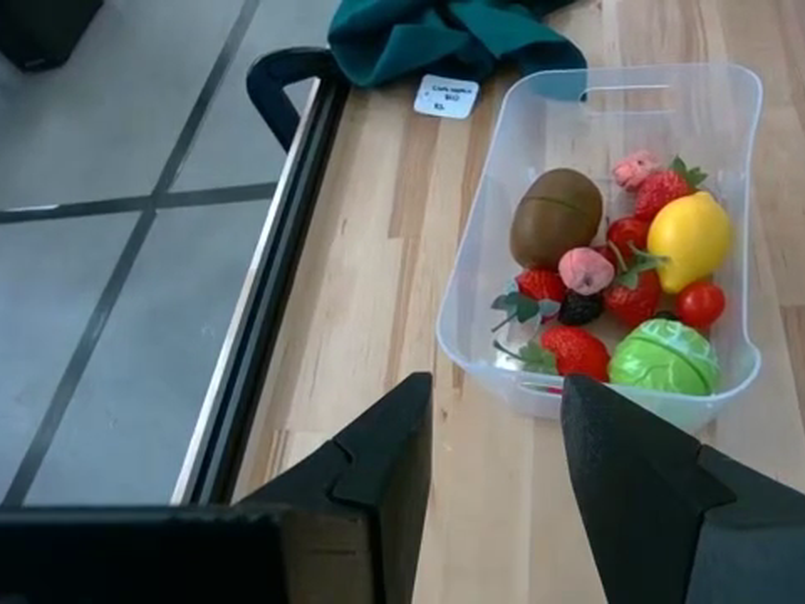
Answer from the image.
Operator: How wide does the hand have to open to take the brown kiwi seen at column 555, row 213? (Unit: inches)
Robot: Close to 2.0 in.
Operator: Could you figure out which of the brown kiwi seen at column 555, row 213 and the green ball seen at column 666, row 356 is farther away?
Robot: the brown kiwi
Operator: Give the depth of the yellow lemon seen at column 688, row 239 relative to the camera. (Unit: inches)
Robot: It's about 11.1 in away.
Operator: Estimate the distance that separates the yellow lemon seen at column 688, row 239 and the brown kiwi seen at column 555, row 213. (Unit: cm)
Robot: About 7.2 cm.
